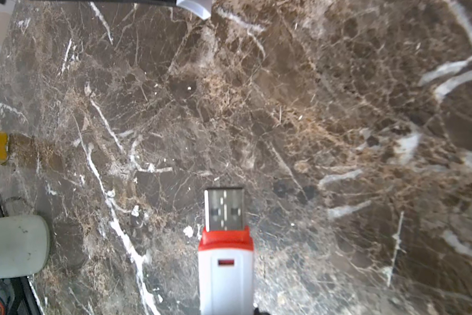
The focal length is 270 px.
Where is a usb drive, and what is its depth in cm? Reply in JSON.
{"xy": [226, 249], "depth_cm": 8.4}
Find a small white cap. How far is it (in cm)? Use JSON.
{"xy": [191, 2], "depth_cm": 13.0}
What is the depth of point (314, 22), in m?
0.17
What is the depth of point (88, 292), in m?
0.27
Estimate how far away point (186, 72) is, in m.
0.22
